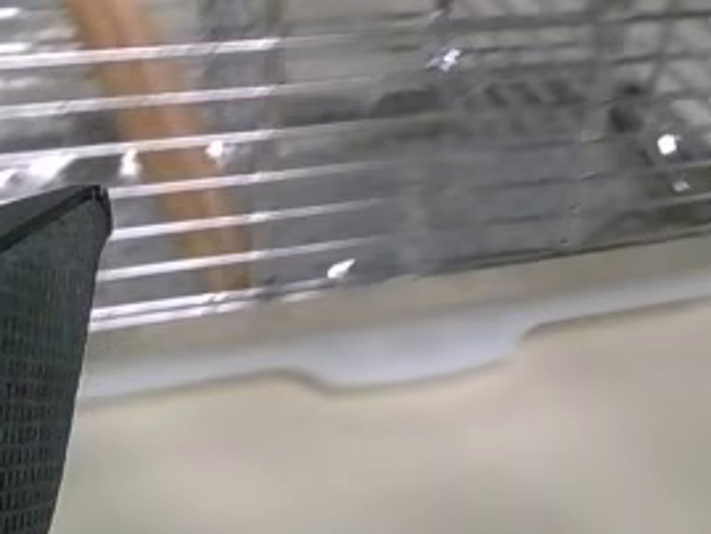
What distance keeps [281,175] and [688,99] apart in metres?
0.10

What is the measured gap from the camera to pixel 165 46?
208mm

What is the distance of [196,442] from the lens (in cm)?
22.6

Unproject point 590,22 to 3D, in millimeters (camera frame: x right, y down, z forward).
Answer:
(51, -53, 222)

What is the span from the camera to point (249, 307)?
0.24m

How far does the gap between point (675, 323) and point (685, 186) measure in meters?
0.04

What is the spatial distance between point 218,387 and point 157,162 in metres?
0.05

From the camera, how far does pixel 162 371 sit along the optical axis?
0.786 ft

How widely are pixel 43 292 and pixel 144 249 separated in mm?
152

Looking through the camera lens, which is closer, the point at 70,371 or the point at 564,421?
the point at 70,371

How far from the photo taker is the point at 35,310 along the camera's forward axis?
0.08 m

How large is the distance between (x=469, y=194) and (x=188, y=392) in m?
0.08

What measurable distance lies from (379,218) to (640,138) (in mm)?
73

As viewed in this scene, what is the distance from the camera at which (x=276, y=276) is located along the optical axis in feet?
0.80

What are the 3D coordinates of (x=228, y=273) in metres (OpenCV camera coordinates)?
(-0.029, 0.001, 0.241)

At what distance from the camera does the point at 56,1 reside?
0.20 metres

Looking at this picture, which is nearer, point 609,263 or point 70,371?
point 70,371

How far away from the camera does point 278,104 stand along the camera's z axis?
0.749 ft

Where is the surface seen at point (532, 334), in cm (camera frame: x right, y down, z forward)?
(4.3, 1.6, 26.0)

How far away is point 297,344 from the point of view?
0.25 m
